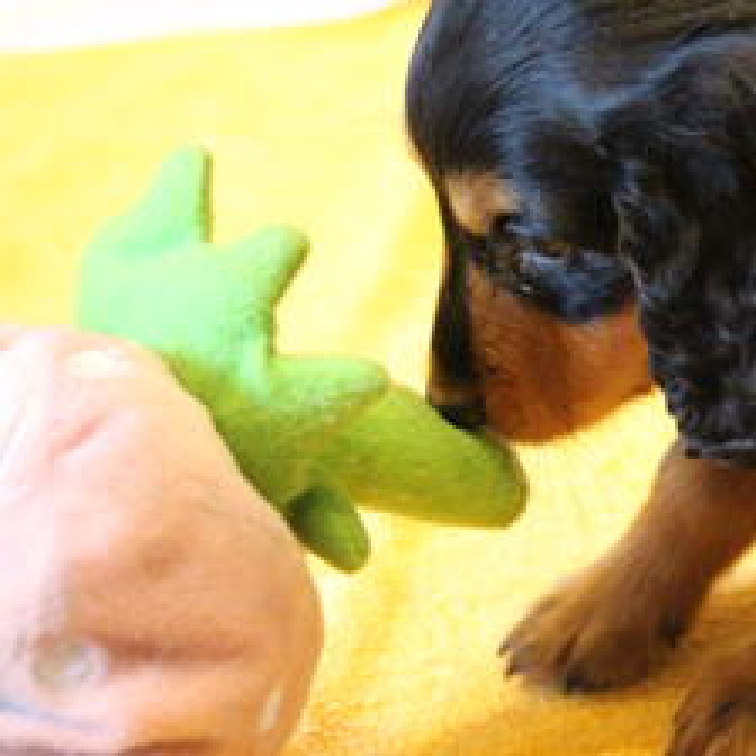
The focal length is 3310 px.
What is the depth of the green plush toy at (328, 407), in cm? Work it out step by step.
Edges: (150, 179), (505, 526)
True span ≈ 8.9 cm
Span in the image = √((505 − 150)² + (526 − 179)²) = 496 px
Distance from the camera = focal length × true span / span in the image = 3310 × 8.9 / 496 = 59.4 cm
